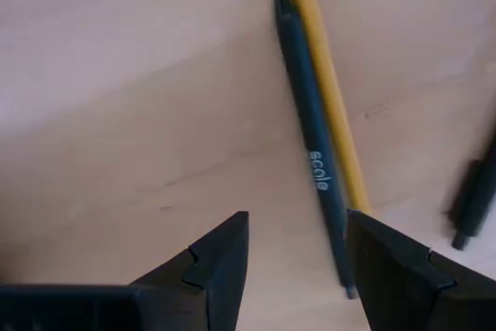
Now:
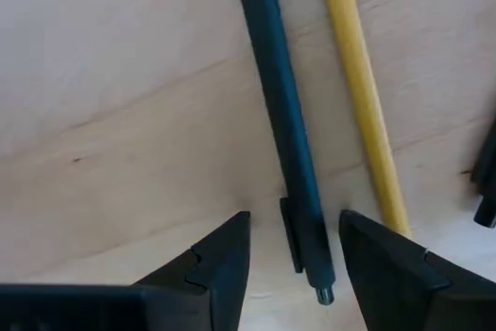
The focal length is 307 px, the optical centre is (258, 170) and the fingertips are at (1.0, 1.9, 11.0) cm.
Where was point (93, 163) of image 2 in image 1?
[177, 210]
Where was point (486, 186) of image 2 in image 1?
[460, 221]
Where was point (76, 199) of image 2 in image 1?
[161, 235]
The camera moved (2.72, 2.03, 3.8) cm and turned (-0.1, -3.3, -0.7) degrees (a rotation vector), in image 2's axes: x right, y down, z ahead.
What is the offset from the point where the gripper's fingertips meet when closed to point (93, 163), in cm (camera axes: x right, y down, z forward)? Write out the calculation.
Match in image 1: (177, 210)
Lens distortion: small
With the camera's turn undone = (177, 210) rotated by (0.1, 3.3, 0.7) degrees = (195, 208)
Parallax in x = 195 - 93 = 102 px
Pixels from centre = 195 - 258 = -63 px
Depth = (focal length · move right - pixels from centre · move ahead) / parallax = (307 · 2.72 - (-63) · 3.8) / 102 = (835.04 - (-239.4)) / 102 = 1074.44 / 102 = 10.5 cm
Right of the camera = (x - centre x) · depth / focal length = (93 - 258) · 10.5 / 307 = -5.6 cm
Down from the camera = (y - centre y) · depth / focal length = (163 - 170) · 10.5 / 307 = -0.2 cm
Offset = (right, down, depth) - fingertips = (-5.6, -0.2, 10.5) - (1.0, 1.9, 11.0) = (-6.6, -2.1, -0.5) cm
Between the fingers? no
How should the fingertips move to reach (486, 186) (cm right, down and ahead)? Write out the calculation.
Match in image 1: (460, 221)
Lens distortion: small
With the camera's turn undone = (460, 221) rotated by (0.1, 3.3, 0.7) degrees = (486, 225)
Parallax in y = 225 - 186 = 39 px
Pixels from centre = 225 - 170 = 55 px
Depth = (focal length · move down - pixels from centre · move ahead) / parallax = (307 · 2.03 - 55 · 3.8) / 39 = (623.21 - 209) / 39 = 414.21 / 39 = 10.6 cm
Right of the camera = (x - centre x) · depth / focal length = (486 - 258) · 10.6 / 307 = 7.9 cm
Down from the camera = (y - centre y) · depth / focal length = (186 - 170) · 10.6 / 307 = 0.6 cm
Offset = (right, down, depth) - fingertips = (7.9, 0.6, 10.6) - (1.0, 1.9, 11.0) = (6.9, -1.3, -0.4) cm
Between the fingers? no
